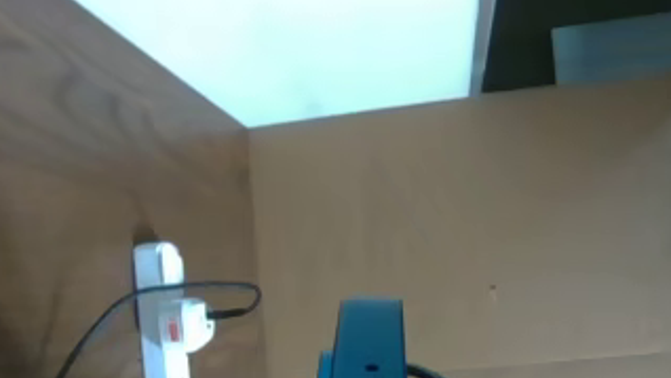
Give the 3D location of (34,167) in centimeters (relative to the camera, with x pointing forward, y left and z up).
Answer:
(52.9, 22.6, 1.5)

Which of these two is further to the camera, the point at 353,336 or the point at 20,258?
the point at 20,258

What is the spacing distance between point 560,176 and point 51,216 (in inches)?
28.35

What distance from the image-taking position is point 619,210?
977 millimetres

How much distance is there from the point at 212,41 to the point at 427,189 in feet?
1.38

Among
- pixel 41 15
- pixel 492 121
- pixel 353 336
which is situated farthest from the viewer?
pixel 492 121

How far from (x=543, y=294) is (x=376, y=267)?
9.88 inches

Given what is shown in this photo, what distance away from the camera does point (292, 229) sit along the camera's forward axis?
3.543ft

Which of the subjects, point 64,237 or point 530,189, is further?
point 530,189

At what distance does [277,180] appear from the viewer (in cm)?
109.6

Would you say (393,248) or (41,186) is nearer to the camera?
(41,186)

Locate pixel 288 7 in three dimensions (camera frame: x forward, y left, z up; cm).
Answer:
(69.7, 4.6, 17.6)

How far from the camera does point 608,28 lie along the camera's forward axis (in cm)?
284.5

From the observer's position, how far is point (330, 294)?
1.05 meters

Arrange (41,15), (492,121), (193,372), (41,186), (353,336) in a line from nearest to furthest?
(353,336)
(41,186)
(41,15)
(193,372)
(492,121)

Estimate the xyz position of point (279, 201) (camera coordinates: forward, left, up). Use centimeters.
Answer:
(109.1, 8.7, -2.2)

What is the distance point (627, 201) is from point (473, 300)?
26.4 centimetres

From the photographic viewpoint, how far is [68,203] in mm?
568

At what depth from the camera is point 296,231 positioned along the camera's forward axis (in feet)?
3.54

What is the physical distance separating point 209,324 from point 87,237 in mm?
158

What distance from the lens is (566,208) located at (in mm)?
995

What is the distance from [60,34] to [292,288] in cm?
57.0

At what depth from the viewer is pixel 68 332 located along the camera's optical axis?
53.7 cm
